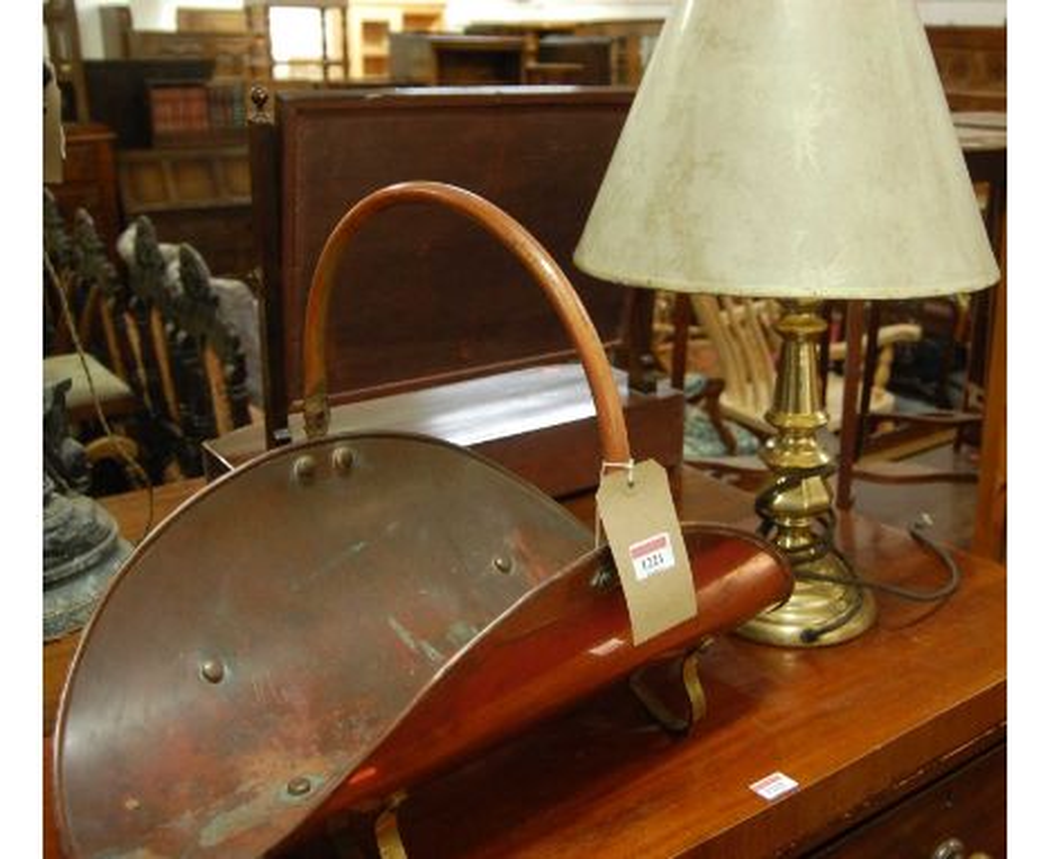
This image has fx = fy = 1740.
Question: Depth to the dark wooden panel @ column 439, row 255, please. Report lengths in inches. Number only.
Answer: 77.4

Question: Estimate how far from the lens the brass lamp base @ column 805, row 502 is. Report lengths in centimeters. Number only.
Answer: 183.6

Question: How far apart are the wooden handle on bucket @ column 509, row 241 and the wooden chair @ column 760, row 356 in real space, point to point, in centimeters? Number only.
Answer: 248.0

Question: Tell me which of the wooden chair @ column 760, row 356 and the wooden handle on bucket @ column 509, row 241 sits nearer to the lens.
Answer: wooden handle on bucket

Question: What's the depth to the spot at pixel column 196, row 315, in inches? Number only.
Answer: 113.5

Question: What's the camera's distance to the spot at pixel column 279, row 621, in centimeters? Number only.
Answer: 166.1

